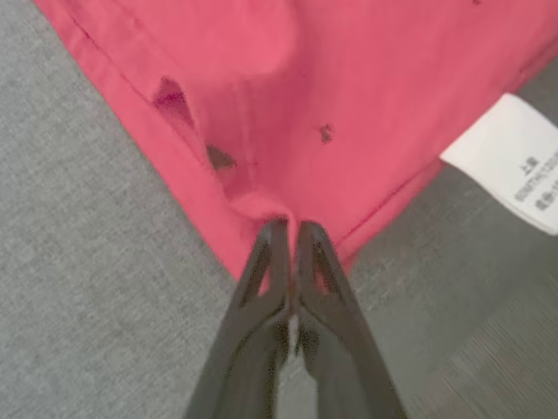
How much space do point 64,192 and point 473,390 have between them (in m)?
0.44

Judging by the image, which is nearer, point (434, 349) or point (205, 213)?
point (205, 213)

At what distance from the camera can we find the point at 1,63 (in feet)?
0.53

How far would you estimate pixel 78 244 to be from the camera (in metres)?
0.15

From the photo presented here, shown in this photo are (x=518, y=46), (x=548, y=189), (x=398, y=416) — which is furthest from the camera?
(x=518, y=46)

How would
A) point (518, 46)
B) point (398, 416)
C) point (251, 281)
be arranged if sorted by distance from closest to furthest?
point (398, 416) → point (251, 281) → point (518, 46)

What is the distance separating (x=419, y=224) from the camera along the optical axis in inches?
6.24

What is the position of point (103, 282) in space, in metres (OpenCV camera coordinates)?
(-0.054, 0.022, 0.144)

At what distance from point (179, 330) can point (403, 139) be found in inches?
3.51

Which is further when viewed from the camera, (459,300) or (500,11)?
(459,300)

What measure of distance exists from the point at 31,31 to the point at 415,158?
143mm

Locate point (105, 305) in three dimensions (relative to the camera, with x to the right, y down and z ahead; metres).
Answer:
(-0.053, 0.029, 0.143)

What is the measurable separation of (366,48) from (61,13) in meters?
0.11

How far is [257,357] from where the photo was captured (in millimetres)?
72

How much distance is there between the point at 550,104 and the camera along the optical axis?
0.552ft

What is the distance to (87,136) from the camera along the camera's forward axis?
15.4 centimetres

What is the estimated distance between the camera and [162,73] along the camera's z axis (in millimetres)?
151

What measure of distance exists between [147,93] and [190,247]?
52 mm

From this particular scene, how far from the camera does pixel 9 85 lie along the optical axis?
15.9 centimetres

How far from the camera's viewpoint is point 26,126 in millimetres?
155

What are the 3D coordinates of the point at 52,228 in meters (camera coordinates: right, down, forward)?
(-0.072, 0.006, 0.147)

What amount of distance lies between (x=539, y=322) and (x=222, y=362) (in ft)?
1.61

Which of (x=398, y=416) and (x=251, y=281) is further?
(x=251, y=281)
